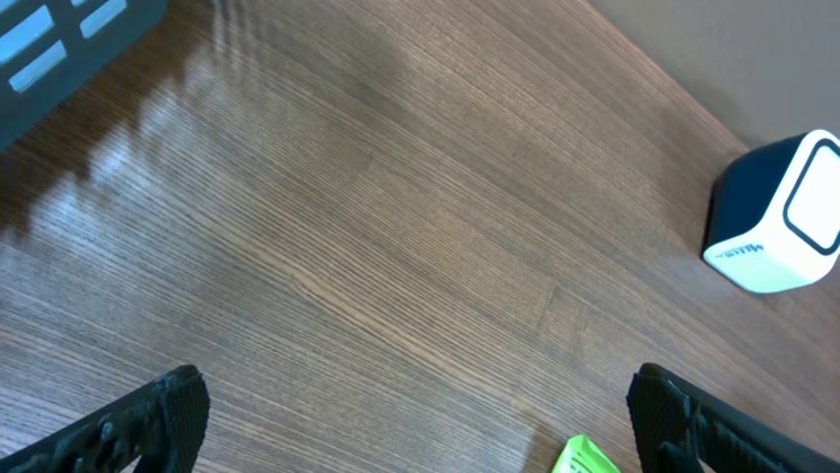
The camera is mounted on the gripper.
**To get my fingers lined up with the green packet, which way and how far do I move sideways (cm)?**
Approximately 10.3 centimetres right.

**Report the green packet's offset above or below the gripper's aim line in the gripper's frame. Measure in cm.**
Just 17.1 centimetres down.

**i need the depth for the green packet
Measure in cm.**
It's roughly 27.2 centimetres from the lens.

